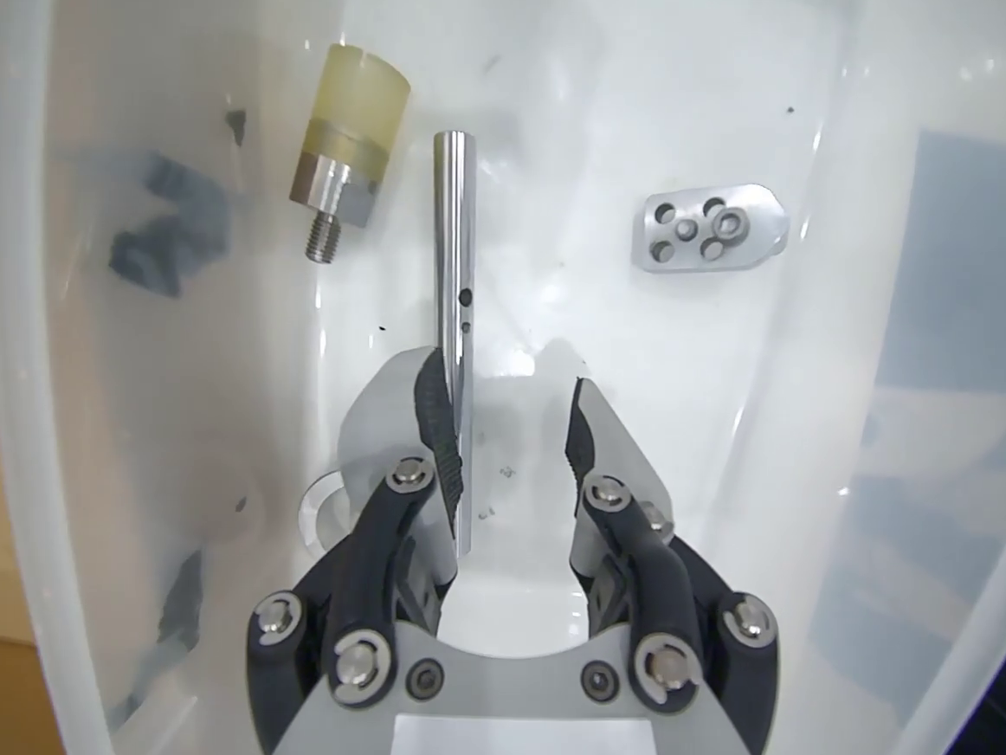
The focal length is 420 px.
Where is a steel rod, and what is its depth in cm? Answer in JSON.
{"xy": [454, 273], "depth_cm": 13.4}
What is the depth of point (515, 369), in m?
0.152
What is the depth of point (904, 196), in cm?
14.5
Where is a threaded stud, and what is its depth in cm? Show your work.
Location: (348, 152)
Opposite edges: (315, 259), (373, 55)
Size in the image = √((373 − 315)² + (259 − 55)²) = 212 px
Actual size ≈ 6.0 cm
Distance from the camera = focal length × actual size ÷ size in the image = 420 × 6.0 ÷ 212 = 11.9 cm
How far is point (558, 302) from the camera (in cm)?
14.7
